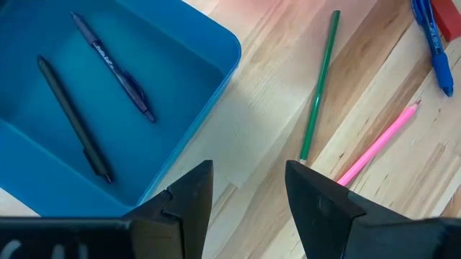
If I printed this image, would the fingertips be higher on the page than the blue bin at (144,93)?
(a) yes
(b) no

(b)

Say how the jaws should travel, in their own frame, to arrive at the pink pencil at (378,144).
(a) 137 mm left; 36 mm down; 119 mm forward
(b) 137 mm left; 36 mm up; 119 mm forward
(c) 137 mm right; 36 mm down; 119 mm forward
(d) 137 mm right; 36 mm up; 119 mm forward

(c)

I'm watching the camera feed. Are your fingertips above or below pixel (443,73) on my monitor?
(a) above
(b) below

(b)

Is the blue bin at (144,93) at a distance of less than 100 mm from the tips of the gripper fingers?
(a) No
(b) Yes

(a)

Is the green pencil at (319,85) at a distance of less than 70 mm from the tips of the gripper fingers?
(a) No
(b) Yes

(a)

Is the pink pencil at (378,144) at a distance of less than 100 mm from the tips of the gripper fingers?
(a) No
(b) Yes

(a)

